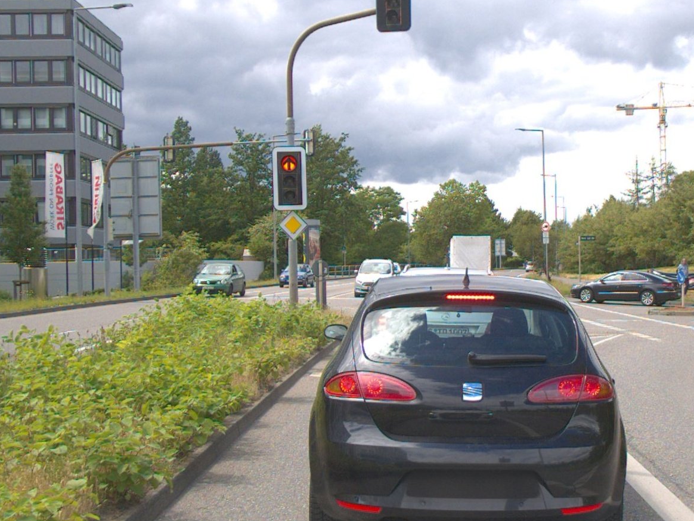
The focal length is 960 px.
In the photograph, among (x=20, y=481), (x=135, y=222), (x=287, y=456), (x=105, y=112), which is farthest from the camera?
(x=105, y=112)

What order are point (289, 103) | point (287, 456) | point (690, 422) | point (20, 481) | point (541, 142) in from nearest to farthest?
point (20, 481), point (287, 456), point (690, 422), point (289, 103), point (541, 142)

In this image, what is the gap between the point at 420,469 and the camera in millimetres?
4752

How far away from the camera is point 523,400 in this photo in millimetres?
4723

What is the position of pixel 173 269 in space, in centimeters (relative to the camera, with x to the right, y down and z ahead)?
(-1176, 60, 6714)

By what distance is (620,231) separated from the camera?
7723 centimetres

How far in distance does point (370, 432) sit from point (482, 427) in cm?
55

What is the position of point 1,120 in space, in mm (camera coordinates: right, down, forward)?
(-25698, -9937, 74691)

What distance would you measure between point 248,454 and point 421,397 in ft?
11.3

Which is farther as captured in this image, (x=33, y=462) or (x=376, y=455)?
(x=33, y=462)

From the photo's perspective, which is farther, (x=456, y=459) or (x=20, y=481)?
(x=20, y=481)

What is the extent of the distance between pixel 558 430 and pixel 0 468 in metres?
3.31

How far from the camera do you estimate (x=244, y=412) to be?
9237 mm

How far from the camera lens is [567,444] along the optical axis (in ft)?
15.2

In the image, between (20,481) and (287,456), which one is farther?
(287,456)

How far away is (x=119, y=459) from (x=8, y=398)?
7.83 feet

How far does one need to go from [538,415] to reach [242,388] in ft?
16.7

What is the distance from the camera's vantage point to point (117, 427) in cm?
674

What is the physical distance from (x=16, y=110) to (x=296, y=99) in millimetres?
61095

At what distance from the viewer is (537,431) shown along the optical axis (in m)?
4.67

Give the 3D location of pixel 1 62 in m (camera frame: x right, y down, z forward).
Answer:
(-25.59, -14.07, 74.48)

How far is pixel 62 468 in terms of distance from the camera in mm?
5773

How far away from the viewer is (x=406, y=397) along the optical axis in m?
4.80
